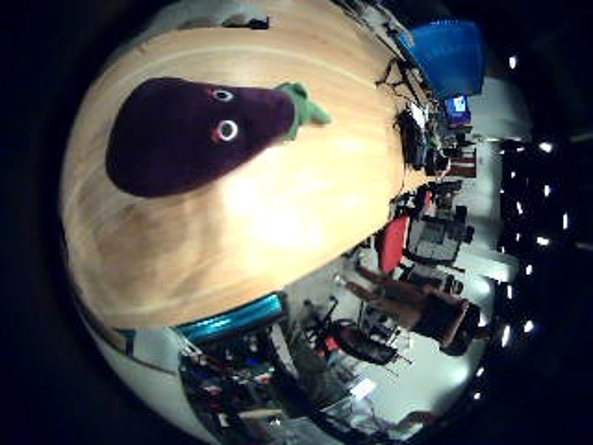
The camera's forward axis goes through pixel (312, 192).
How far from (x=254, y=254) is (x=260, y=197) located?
6.7 centimetres

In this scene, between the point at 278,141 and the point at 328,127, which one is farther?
the point at 328,127

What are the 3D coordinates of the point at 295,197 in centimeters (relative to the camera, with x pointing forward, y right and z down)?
(16.9, -1.9, -0.6)

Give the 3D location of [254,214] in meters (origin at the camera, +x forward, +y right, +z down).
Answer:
(0.144, -0.061, 0.012)

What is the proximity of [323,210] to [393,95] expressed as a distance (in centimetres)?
52.6

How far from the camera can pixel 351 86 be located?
19.7 cm

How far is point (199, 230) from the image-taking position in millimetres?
112

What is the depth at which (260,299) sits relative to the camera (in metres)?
0.221

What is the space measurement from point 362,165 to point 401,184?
0.321 metres

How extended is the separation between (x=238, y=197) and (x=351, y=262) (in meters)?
1.570

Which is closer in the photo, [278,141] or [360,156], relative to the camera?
[278,141]

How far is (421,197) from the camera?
1.586 meters

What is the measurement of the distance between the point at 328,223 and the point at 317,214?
0.027 m

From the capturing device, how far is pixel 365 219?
0.857 feet

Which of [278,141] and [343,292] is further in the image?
[343,292]

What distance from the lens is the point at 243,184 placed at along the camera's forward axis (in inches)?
5.23

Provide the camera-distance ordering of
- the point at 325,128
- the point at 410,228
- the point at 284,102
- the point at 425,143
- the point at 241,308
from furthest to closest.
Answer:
the point at 410,228, the point at 425,143, the point at 241,308, the point at 325,128, the point at 284,102

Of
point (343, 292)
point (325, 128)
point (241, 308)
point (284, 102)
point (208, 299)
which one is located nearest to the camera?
point (284, 102)

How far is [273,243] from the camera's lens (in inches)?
6.32

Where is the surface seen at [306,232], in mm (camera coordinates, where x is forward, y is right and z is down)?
(185, -6, 40)

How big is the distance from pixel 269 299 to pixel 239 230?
187 millimetres

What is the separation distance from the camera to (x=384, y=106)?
0.341m

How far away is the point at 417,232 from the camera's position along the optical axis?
2.905 meters
